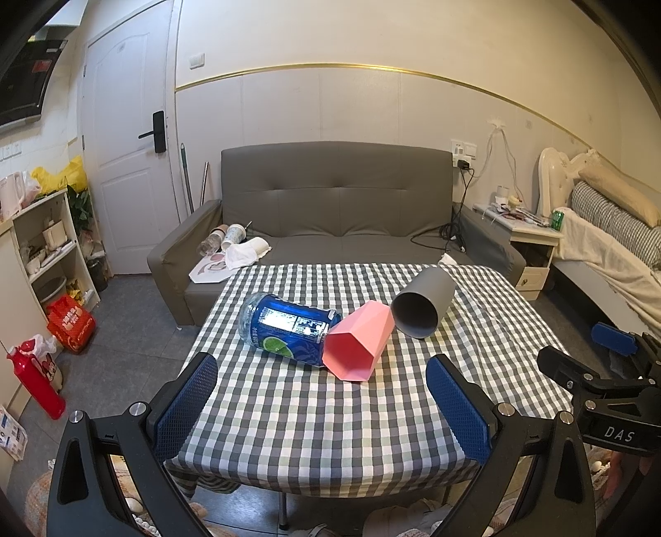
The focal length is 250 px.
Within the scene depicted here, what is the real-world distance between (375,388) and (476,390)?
0.207m

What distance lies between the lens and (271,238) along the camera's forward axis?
117.5 centimetres

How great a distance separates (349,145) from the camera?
106.5 centimetres

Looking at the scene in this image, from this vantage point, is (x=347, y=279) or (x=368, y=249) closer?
(x=347, y=279)

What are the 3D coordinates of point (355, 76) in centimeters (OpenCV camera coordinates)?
(16.7, -102.5, 94.6)

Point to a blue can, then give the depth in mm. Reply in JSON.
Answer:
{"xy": [285, 327], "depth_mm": 271}

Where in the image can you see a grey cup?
(422, 302)

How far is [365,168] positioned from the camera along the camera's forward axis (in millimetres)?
1102

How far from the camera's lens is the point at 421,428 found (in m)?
0.215

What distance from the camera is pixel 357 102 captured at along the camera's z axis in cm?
102.4

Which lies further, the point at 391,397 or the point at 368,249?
the point at 368,249

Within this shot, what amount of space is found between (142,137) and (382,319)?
163.2cm

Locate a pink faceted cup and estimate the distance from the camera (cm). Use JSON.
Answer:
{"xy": [357, 346], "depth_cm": 25.4}

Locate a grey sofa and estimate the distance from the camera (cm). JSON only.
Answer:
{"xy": [335, 215], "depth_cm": 118.0}

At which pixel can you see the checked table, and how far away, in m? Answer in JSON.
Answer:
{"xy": [322, 430], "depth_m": 0.221}

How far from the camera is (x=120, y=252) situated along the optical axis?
1.447m

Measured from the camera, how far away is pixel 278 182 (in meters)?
1.131

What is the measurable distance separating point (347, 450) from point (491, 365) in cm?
22.2

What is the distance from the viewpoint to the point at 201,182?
122.7cm

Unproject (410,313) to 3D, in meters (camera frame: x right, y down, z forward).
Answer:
(0.130, 0.045, 0.357)

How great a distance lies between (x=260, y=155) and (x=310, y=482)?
1234mm

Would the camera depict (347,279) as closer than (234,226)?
Yes
